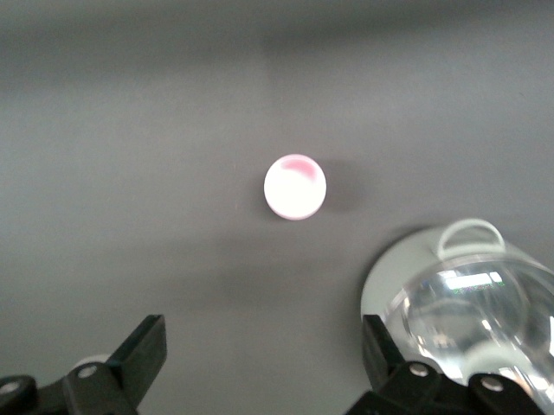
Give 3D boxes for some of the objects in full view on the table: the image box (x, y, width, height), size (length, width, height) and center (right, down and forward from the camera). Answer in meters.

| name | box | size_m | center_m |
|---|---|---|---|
| white round object | [264, 154, 62, 66] | [0.080, 0.079, 0.068] | [0.026, -0.031, 0.460] |

